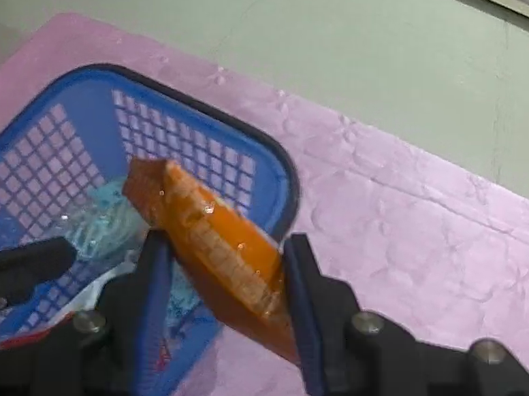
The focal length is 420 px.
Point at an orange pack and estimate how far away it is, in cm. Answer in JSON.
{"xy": [230, 262], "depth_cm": 10.0}
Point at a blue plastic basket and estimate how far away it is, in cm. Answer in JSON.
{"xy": [75, 139], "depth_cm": 28.3}
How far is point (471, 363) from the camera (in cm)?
5.9
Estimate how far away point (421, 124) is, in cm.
91.7
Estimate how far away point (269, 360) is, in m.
0.261
